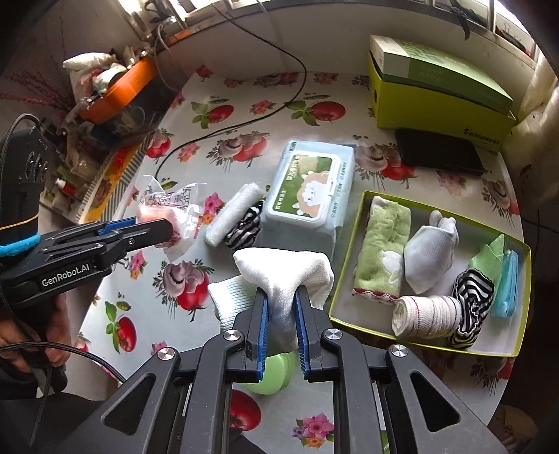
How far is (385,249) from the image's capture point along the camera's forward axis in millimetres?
203

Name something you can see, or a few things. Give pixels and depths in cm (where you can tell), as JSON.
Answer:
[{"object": "white rolled cloth", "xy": [234, 213], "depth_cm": 27.8}, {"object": "black case", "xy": [437, 153], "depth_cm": 25.4}, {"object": "yellow-green box", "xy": [437, 97], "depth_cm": 20.6}, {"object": "green lid", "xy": [276, 374], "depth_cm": 16.9}, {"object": "striped sock", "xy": [472, 307]}, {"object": "green towel", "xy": [383, 251], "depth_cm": 20.2}]

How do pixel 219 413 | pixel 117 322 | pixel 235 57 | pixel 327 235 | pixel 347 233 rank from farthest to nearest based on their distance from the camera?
pixel 235 57 > pixel 117 322 > pixel 347 233 > pixel 327 235 > pixel 219 413

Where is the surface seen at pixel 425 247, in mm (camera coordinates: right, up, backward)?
(148, -10, -182)

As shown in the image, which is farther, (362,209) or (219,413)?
(362,209)

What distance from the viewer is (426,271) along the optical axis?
0.18 m

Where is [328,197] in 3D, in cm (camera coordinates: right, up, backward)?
(5.0, 4.1, -21.2)

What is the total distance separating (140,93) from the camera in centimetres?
41.9

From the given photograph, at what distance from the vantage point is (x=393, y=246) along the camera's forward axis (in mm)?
206

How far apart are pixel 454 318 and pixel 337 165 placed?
0.21 meters

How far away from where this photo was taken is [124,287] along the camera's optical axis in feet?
1.09

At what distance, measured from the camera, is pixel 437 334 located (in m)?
0.16

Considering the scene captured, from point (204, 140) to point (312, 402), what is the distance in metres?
0.50

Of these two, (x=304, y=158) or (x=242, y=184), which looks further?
(x=242, y=184)

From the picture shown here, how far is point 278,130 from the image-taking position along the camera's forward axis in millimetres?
359

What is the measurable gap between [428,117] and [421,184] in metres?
0.13

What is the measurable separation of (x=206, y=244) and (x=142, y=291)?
0.16 meters

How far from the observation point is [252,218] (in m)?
0.27
